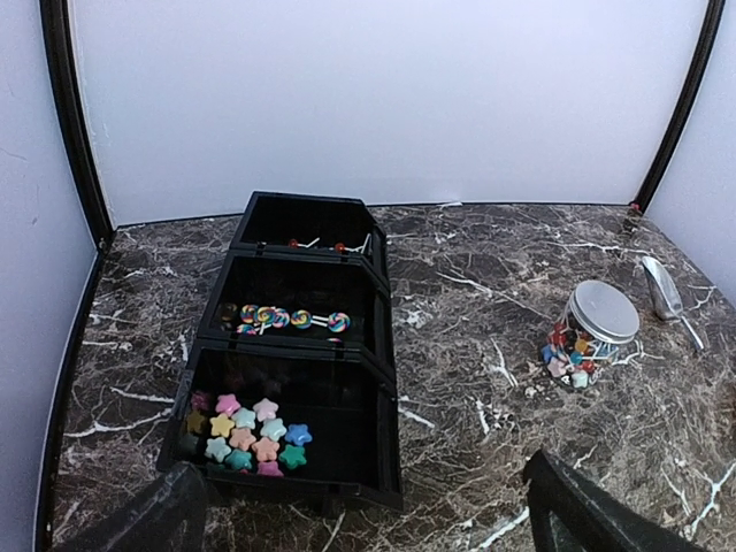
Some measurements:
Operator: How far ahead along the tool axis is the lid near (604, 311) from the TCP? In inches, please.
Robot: 9.9 in
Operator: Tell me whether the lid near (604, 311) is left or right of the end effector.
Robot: right
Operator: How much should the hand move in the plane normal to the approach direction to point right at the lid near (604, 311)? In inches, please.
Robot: right by 10.0 in and down by 3.5 in
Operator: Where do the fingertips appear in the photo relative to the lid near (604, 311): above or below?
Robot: below
